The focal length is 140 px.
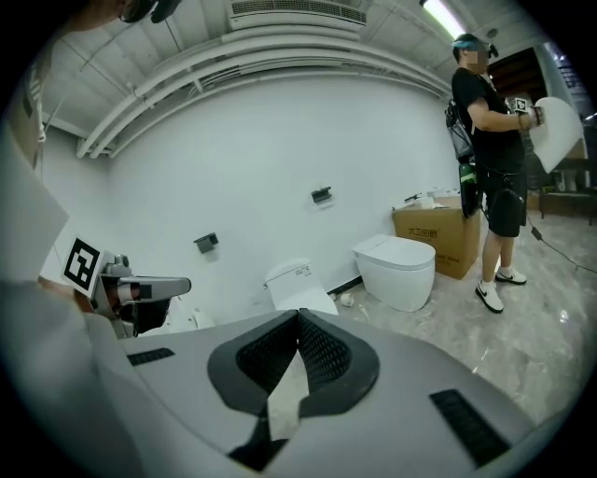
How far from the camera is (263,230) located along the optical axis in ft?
4.05

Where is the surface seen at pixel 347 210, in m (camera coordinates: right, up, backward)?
(0.492, 0.320, -1.350)

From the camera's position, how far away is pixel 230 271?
123.7 cm

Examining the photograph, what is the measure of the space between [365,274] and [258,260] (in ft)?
3.25

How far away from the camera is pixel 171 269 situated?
111.5cm

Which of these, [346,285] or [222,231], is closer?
[222,231]

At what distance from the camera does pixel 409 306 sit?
85.4 centimetres

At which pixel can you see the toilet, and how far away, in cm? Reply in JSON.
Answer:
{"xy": [297, 284], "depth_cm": 103.0}

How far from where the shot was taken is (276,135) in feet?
3.65

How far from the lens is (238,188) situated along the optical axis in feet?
3.72

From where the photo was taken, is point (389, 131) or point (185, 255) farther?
point (389, 131)

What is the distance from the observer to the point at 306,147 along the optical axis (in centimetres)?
117.9

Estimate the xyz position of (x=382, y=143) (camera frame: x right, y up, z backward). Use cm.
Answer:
(99.0, 116.2, -130.4)

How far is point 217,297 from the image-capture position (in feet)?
4.10

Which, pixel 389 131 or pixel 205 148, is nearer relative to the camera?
pixel 205 148

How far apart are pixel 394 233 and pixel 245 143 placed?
1865 millimetres

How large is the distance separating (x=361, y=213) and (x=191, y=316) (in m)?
1.81

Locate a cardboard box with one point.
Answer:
[438, 237]

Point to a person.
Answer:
(490,158)

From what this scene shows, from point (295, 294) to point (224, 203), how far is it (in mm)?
968
